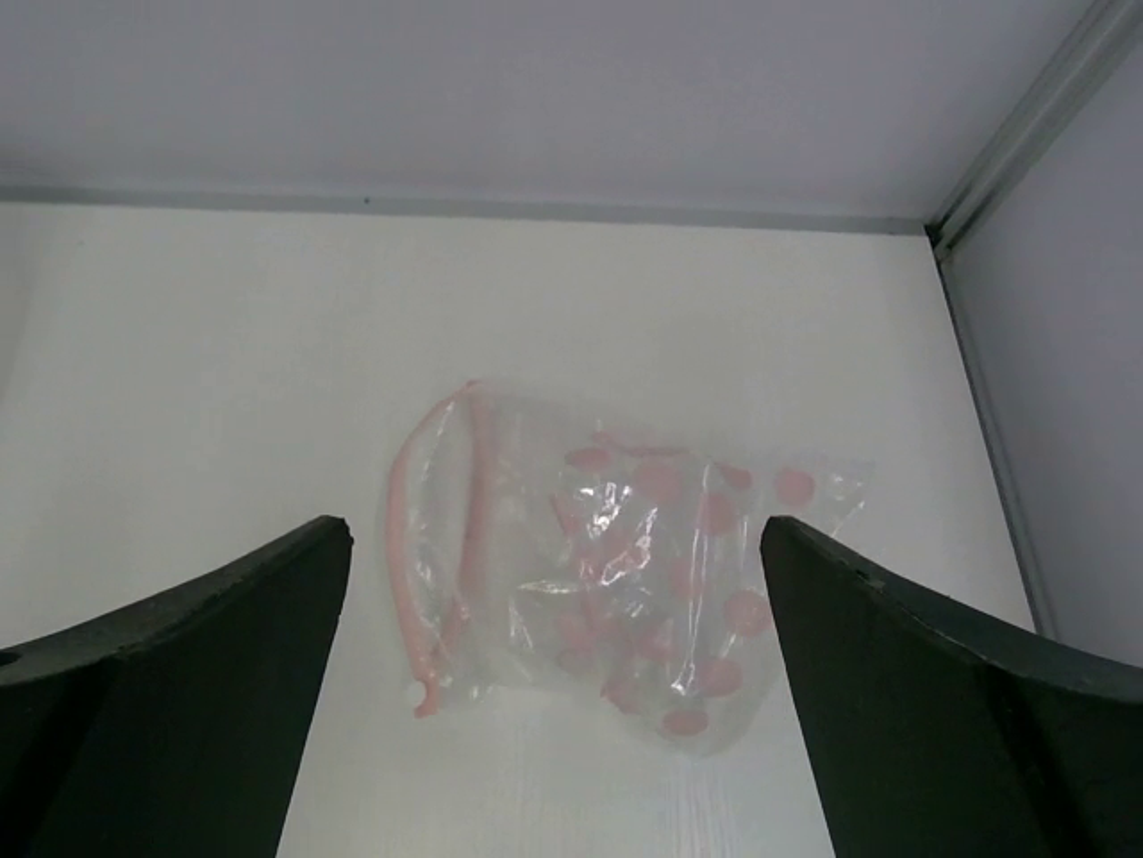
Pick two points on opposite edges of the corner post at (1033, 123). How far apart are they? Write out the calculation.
Physical size ≈ 3.9 cm
Edges: (1015, 109), (1053, 139)
Size in pixels = √((1053 - 1015)² + (139 - 109)²) = 48 px
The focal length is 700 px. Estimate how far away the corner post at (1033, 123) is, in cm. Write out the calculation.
Distance from the camera = focal length · physical size / size in pixels = 700 · 3.9 / 48 = 56.9 cm
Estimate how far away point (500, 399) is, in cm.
56.5
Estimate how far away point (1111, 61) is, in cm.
49.4
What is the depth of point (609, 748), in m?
0.458
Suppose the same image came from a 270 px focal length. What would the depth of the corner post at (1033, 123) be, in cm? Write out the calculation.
Distance from the camera = focal length · physical size / size in pixels = 270 · 3.9 / 48 = 21.9 cm
